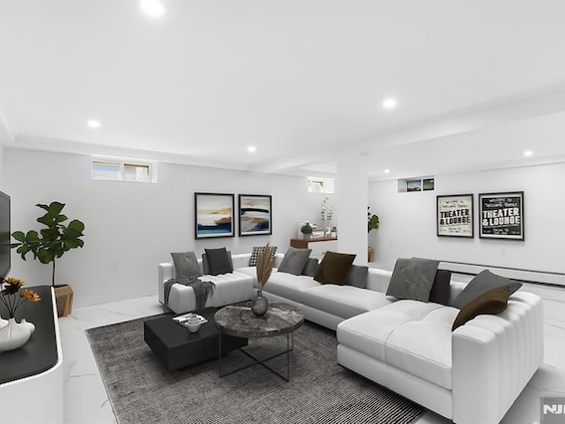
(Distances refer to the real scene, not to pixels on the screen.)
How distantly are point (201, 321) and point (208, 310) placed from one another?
20.8 inches

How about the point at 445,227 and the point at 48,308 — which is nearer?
the point at 48,308

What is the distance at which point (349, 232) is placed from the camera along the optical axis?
4.55 metres

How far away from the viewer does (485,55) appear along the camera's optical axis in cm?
214

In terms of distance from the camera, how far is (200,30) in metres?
1.86

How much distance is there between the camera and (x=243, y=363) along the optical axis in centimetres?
284

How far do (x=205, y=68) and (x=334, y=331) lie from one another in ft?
10.0

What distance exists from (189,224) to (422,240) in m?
5.73

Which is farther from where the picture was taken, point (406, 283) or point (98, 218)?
point (98, 218)

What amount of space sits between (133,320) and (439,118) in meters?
4.57

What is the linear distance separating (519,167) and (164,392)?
731 centimetres

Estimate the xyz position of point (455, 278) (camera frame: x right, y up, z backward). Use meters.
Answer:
(3.69, -1.42, -6.42)

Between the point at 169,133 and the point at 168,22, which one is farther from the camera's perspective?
the point at 169,133

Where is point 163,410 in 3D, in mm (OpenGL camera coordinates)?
(-855, -1429, -2183)

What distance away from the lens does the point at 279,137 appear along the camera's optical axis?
4392 millimetres

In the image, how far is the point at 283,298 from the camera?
4.22 metres

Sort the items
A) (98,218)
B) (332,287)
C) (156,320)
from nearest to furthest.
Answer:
1. (156,320)
2. (332,287)
3. (98,218)

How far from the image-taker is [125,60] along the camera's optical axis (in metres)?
2.21

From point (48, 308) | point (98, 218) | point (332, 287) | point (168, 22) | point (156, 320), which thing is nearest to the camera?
point (168, 22)

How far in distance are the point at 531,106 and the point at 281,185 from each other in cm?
502

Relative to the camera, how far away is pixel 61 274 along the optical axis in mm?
4535

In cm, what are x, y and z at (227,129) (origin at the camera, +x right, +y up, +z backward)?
(-72, 107, -394)

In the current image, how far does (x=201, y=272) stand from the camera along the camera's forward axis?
4.85 metres
